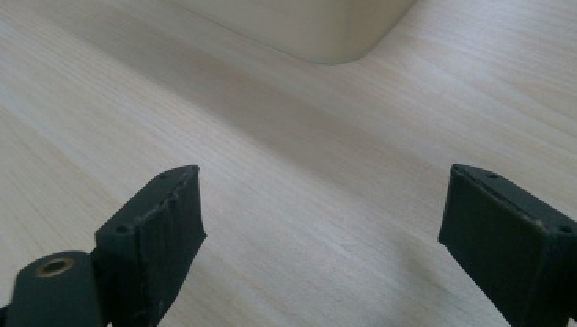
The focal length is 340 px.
In this picture, how far from the camera is the surface at <134, 302> (cm)? Roughly is fine. Just the number.
Answer: 7
Tell me which of the surface at <345, 264> and the surface at <305, 95> sits nearer to the lens.
Answer: surface at <345, 264>
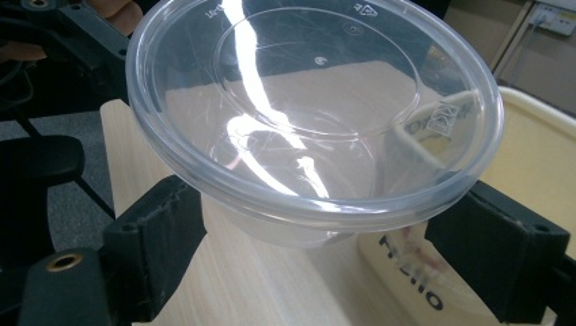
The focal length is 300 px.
In this picture, how far from the camera is the surface at <238, 302> (cm)? Roughly is fine. Just the number.
Answer: 25
Tell me which of the surface at <495, 224> and the surface at <491, 165> sits nearer to the lens.
Answer: surface at <495, 224>
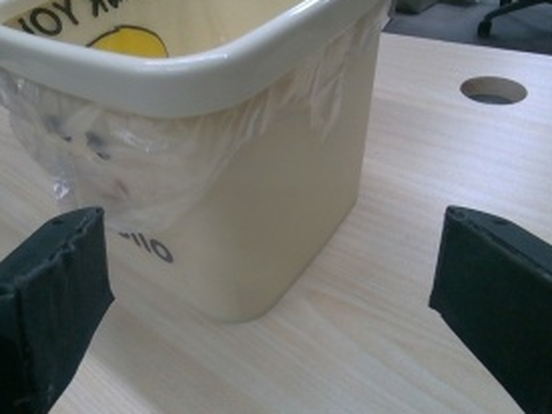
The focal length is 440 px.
In this picture, how far from the camera is the surface at <67, 93> (cm)? Roughly is fine. Just the number.
Answer: 15
Tell me which of the surface at <259, 292> and the surface at <454, 282> sits nearer to the lens.
Answer: surface at <454, 282>
